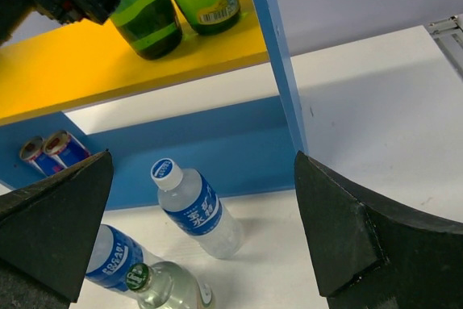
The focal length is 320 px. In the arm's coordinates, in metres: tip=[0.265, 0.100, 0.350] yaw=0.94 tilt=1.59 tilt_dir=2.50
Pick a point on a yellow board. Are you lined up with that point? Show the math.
Yellow board: pixel (78, 64)
Going straight down, the gripper lands at: (311, 308)
Gap right in the picture ≈ -0.213 m
Gap up in the picture ≈ 0.246 m
Picture right, in the arm's axes = (cos(yaw), sin(yaw)) = (cos(0.94), sin(0.94)) = (0.590, 0.808)
Picture up, in the arm's axes = (-sin(yaw), cos(yaw)) = (-0.808, 0.590)
Move = gap right × picture right + gap up × picture up = -0.213 × (0.590, 0.808) + 0.246 × (-0.808, 0.590) = (-0.324, -0.027) m
Goal = tip + move = (0.265, 0.100) + (-0.324, -0.027) = (-0.059, 0.073) m
Distance to move = √((-0.324)² + (-0.027)²) = 0.325 m
Lined up (within 0.02 m)? 0.325 ≥ 0.02, so no
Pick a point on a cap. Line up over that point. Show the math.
Cap: pixel (166, 172)
Going straight down, the gripper lands at: (311, 308)
Gap right in the picture ≈ -0.103 m
Gap up in the picture ≈ 0.099 m
Picture right, in the arm's axes = (cos(yaw), sin(yaw)) = (cos(0.94), sin(0.94)) = (0.590, 0.808)
Picture up, in the arm's axes = (-sin(yaw), cos(yaw)) = (-0.808, 0.590)
Move = gap right × picture right + gap up × picture up = -0.103 × (0.590, 0.808) + 0.099 × (-0.808, 0.590) = (-0.141, -0.025) m
Goal = tip + move = (0.265, 0.100) + (-0.141, -0.025) = (0.124, 0.075) m
Distance to move = √((-0.141)² + (-0.025)²) = 0.143 m
Lined up before moving (within 0.02 m)? 0.143 ≥ 0.02, so no
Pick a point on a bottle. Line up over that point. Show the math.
Bottle: pixel (187, 199)
Going straight down, the gripper lands at: (311, 308)
Gap right in the picture ≈ -0.096 m
Gap up in the picture ≈ 0.084 m
Picture right, in the arm's axes = (cos(yaw), sin(yaw)) = (cos(0.94), sin(0.94)) = (0.590, 0.808)
Picture up, in the arm's axes = (-sin(yaw), cos(yaw)) = (-0.808, 0.590)
Move = gap right × picture right + gap up × picture up = -0.096 × (0.590, 0.808) + 0.084 × (-0.808, 0.590) = (-0.125, -0.028) m
Goal = tip + move = (0.265, 0.100) + (-0.125, -0.028) = (0.140, 0.072) m
Distance to move = √((-0.125)² + (-0.028)²) = 0.128 m
Lined up before moving (within 0.02 m)? 0.128 ≥ 0.02, so no
